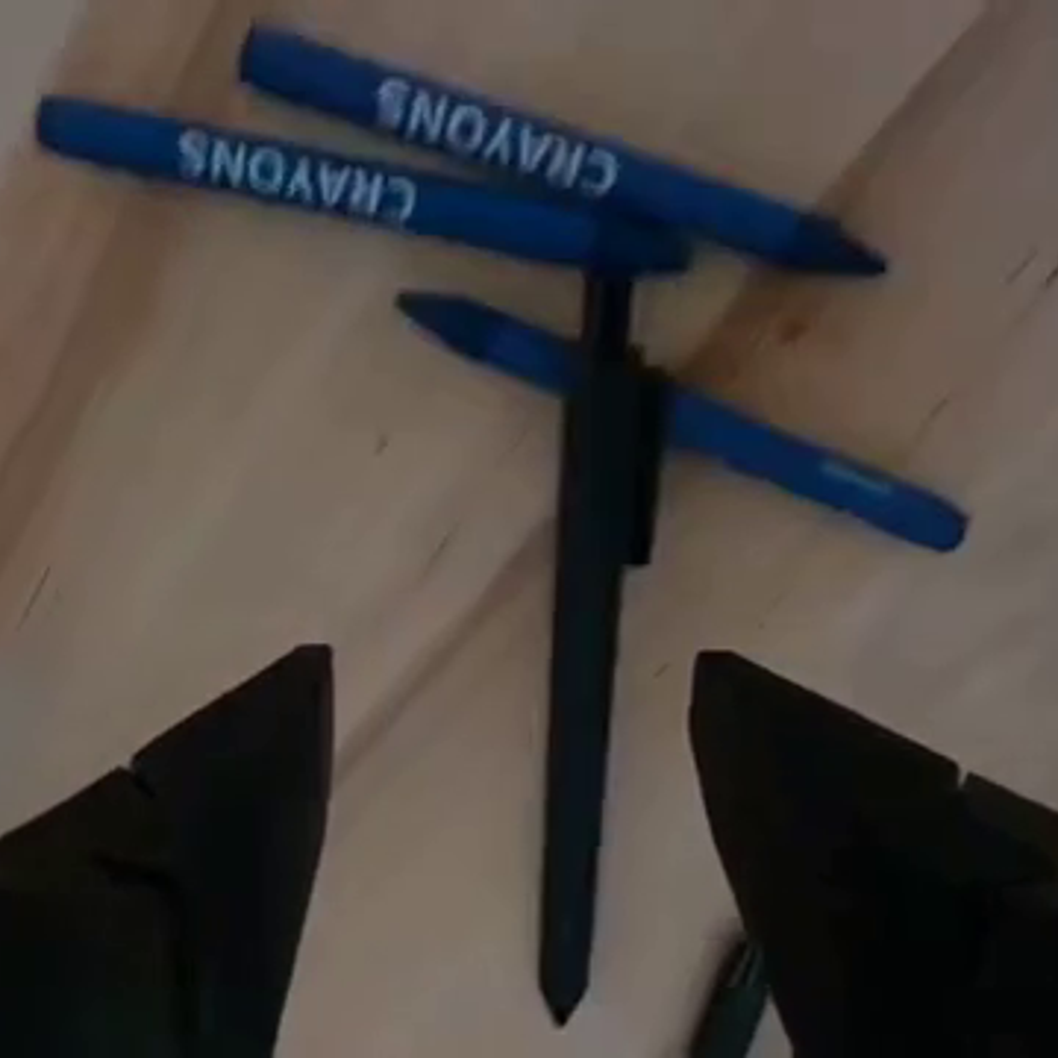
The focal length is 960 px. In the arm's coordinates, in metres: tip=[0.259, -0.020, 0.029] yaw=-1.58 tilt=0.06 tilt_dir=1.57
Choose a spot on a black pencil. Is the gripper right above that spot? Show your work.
Black pencil: at (589, 621)
Where the gripper would land: (522, 557)
Gap right in the picture ≈ 0.011 m
Gap up in the picture ≈ -0.009 m
Picture right, in the arm's axes = (cos(yaw), sin(yaw)) = (cos(-1.58), sin(-1.58)) = (-0.009, -1.000)
Picture up, in the arm's axes = (-sin(yaw), cos(yaw)) = (1.000, -0.009)
Move = gap right × picture right + gap up × picture up = 0.011 × (-0.009, -1.000) + (-0.009) × (1.000, -0.009) = (-0.009, -0.011) m
Target = tip + move = (0.259, -0.020) + (-0.009, -0.011) = (0.250, -0.031) m
Distance to move = √((-0.009)² + (-0.011)²) = 0.014 m
Lined up (within 0.02 m)? 0.014 < 0.02, so yes
